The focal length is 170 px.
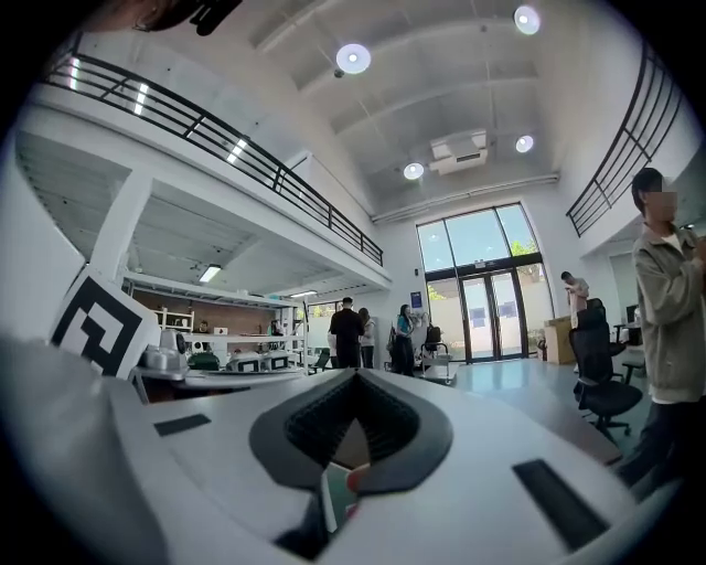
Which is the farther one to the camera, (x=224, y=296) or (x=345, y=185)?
(x=345, y=185)

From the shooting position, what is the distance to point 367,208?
501.8 cm

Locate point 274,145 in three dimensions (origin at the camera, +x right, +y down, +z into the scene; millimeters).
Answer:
(-1908, -3246, 2887)

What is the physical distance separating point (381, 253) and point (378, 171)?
8.547 feet

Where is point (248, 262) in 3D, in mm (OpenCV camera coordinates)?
(-2268, -524, 3092)

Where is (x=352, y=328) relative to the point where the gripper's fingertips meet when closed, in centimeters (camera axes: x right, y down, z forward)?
(-7.4, 56.7, 236.5)

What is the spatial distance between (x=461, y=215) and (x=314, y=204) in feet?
14.530

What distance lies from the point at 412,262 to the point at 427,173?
9.654ft

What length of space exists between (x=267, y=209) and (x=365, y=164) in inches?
154.36

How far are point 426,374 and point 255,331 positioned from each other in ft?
21.549

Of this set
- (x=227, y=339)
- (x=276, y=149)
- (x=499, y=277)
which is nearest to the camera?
(x=227, y=339)

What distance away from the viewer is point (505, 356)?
3.350 m

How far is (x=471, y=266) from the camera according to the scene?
4.182m

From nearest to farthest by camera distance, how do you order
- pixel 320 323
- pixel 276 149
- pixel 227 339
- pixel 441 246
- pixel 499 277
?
pixel 227 339 → pixel 276 149 → pixel 499 277 → pixel 441 246 → pixel 320 323

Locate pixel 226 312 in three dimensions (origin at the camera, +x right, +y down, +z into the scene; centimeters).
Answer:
(-502.9, 98.1, 540.6)

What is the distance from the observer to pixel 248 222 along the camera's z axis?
1618 mm

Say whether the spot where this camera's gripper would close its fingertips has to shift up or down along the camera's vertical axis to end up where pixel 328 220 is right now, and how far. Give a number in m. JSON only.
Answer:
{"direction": "up", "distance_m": 1.351}

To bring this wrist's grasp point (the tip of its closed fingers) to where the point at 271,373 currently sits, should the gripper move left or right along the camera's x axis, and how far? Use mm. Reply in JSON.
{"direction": "left", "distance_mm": 929}

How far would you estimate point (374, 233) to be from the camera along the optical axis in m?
5.461

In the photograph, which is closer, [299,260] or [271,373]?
[271,373]

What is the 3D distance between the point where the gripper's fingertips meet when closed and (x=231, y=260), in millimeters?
3348

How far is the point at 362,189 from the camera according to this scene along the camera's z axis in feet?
15.597

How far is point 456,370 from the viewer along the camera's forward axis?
3.095 metres

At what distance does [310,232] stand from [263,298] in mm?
1219

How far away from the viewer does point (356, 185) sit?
4.503m

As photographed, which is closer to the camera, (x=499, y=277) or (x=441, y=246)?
(x=499, y=277)

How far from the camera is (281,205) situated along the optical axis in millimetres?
1891
